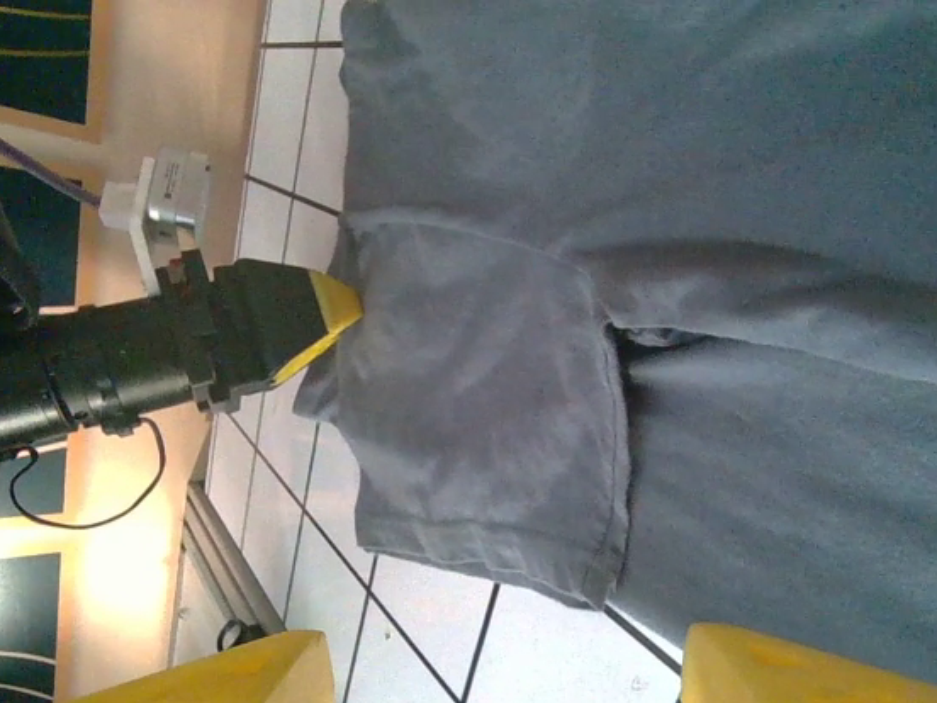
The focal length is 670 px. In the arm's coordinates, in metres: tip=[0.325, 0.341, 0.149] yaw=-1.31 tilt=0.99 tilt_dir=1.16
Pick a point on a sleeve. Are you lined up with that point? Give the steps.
Sleeve: at (476, 425)
Spot straight below the gripper: (888, 565)
Gap right in the picture: about -0.171 m
Gap up in the picture: about 0.049 m
Picture right, in the arm's axes = (cos(yaw), sin(yaw)) = (cos(-1.31), sin(-1.31)) = (0.258, -0.966)
Picture up, in the arm's axes = (-sin(yaw), cos(yaw)) = (0.966, 0.258)
Move = gap right * picture right + gap up * picture up = -0.171 * (0.258, -0.966) + 0.049 * (0.966, 0.258) = (0.003, 0.178) m
Target = tip + move = (0.325, 0.341) + (0.003, 0.178) = (0.328, 0.519) m
Distance to move = sqrt(0.003^2 + 0.178^2) = 0.178 m
Lined up (within 0.02 m)? 0.178 >= 0.02, so no
